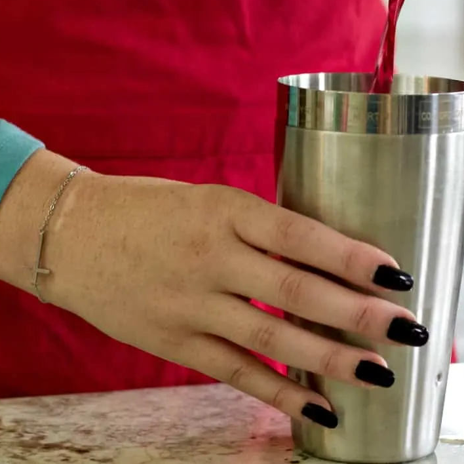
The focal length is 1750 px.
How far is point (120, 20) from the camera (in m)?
0.894
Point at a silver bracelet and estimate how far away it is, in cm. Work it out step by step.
Position in the image: (44, 227)
Opposite edges: (35, 295), (78, 165)
Span in pixels = √((78 - 35)² + (295 - 165)²) = 137 px
Actual span ≈ 6.0 cm
Depth = focal length · actual span / span in pixels = 1750 · 6.0 / 137 = 76.6 cm
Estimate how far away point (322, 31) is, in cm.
93.4
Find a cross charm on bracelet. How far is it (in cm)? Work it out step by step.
Position in the image: (38, 269)
Opposite edges: (40, 231), (40, 301)
Span in pixels = 301 - 231 = 70 px
Actual span ≈ 3.1 cm
Depth = focal length · actual span / span in pixels = 1750 · 3.1 / 70 = 77.5 cm
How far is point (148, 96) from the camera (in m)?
0.895
